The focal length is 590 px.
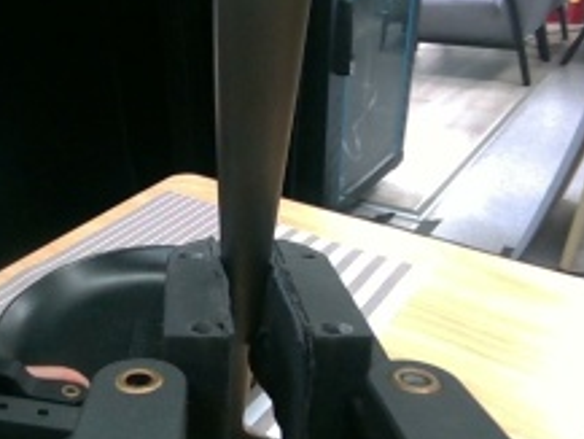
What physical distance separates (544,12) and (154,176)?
2535 mm

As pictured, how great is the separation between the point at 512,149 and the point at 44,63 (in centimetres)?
187.1

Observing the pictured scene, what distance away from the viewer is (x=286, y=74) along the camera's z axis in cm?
7.2

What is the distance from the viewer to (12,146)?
4.048 ft

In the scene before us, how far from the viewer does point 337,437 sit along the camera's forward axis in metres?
0.078

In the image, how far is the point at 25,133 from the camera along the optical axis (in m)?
1.259

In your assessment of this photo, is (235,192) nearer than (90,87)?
Yes

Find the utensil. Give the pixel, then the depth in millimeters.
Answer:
(259,92), 72 millimeters

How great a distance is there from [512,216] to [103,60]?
4.445 feet

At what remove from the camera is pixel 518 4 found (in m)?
3.110

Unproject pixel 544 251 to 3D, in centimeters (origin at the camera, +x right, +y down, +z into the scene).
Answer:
(70.0, 9.5, 178.2)

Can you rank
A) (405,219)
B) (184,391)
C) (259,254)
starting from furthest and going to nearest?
(405,219)
(259,254)
(184,391)

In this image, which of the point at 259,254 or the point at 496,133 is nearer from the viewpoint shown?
the point at 259,254

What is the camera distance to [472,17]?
10.248ft

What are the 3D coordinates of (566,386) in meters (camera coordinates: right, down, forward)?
(0.175, 0.109, 0.407)

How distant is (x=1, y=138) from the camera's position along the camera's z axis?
3.956 ft

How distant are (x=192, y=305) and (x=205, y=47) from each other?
5.141ft

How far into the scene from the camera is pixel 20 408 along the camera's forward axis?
13.8cm
